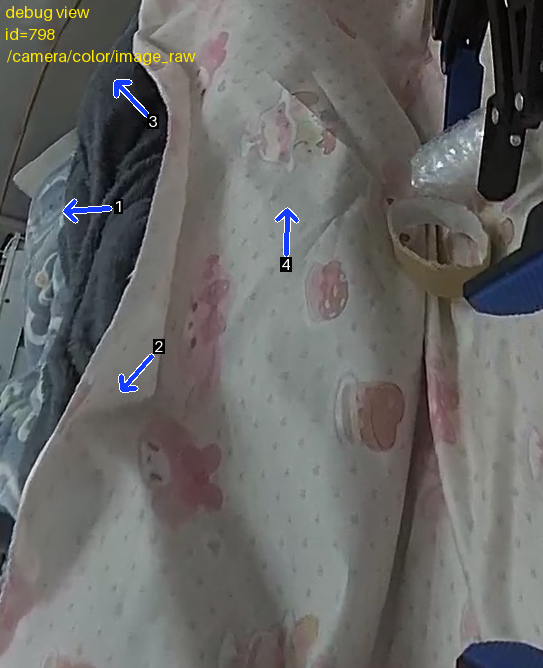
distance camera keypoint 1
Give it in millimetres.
Roughly 531 mm
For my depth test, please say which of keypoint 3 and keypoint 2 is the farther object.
Keypoint 3
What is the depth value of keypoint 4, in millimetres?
Roughly 284 mm
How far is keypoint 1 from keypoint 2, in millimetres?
Roughly 330 mm
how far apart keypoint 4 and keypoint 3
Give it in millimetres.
Roughly 265 mm
